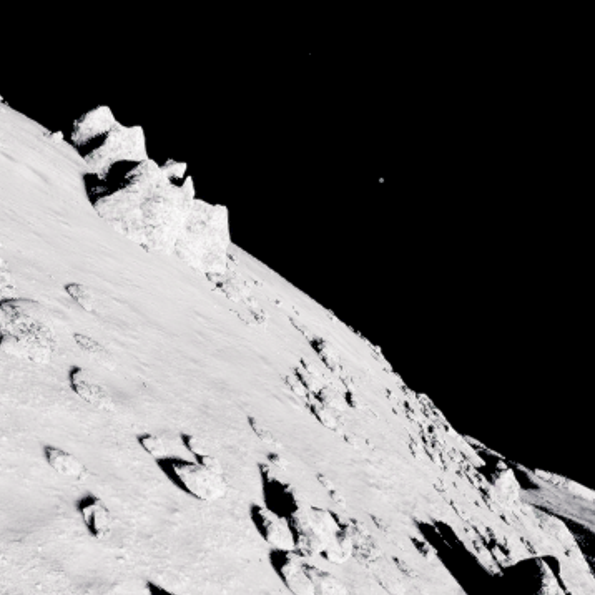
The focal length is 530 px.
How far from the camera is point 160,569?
828 cm

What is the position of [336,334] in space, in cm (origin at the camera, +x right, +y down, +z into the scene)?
(287, 266, 3743)

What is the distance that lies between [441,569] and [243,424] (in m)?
7.55

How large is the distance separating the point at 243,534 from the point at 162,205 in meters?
14.1

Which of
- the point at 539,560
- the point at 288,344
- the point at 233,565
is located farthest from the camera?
the point at 288,344

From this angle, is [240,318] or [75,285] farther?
[240,318]

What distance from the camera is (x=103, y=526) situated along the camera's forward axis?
8035mm

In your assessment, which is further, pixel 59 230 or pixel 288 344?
pixel 288 344

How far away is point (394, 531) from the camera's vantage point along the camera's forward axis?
51.4 feet

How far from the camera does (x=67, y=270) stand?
48.4 ft

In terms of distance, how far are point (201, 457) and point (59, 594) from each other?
471cm

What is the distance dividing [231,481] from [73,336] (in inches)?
186

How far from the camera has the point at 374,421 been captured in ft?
81.3

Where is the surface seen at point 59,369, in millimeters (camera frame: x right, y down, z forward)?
(-4636, 1422, 10783)

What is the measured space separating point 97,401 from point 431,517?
1372cm

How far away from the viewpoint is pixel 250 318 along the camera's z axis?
23.1 meters

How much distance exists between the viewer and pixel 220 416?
13938 millimetres

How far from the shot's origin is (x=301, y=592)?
9.92 meters

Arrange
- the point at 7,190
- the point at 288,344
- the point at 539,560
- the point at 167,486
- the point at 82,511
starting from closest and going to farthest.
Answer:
1. the point at 82,511
2. the point at 167,486
3. the point at 539,560
4. the point at 7,190
5. the point at 288,344

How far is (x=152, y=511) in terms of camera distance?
9239 mm

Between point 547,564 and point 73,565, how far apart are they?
15.4 metres

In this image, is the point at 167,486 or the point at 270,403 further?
the point at 270,403

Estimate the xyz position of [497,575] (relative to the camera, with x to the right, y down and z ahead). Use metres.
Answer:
(7.22, 9.98, 18.73)
